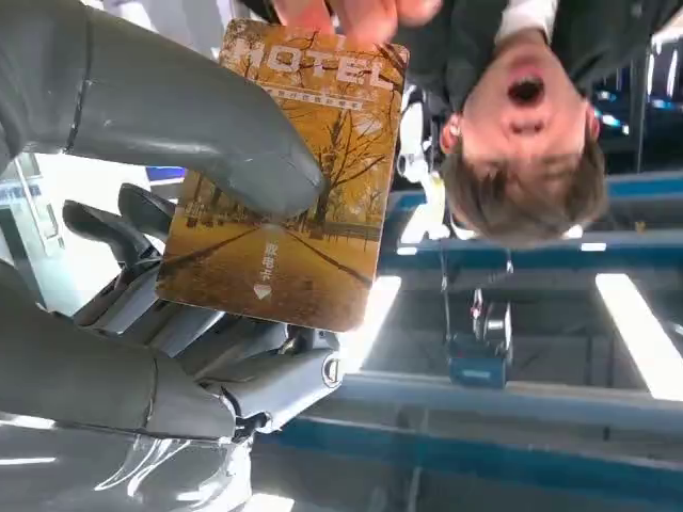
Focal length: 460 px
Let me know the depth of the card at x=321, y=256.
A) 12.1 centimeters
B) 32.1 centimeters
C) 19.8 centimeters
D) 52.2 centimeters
A
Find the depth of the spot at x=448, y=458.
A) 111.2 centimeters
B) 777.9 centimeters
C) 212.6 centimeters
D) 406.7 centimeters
C
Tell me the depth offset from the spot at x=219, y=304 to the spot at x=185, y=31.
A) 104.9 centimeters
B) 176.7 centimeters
A
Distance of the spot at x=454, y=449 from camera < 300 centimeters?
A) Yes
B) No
A
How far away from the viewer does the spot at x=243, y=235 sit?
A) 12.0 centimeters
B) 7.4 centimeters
A
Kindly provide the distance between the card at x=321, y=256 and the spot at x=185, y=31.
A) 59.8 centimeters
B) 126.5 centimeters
B
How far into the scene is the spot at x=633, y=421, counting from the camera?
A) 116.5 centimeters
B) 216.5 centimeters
B
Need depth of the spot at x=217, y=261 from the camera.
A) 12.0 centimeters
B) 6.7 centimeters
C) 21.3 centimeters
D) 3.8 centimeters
A
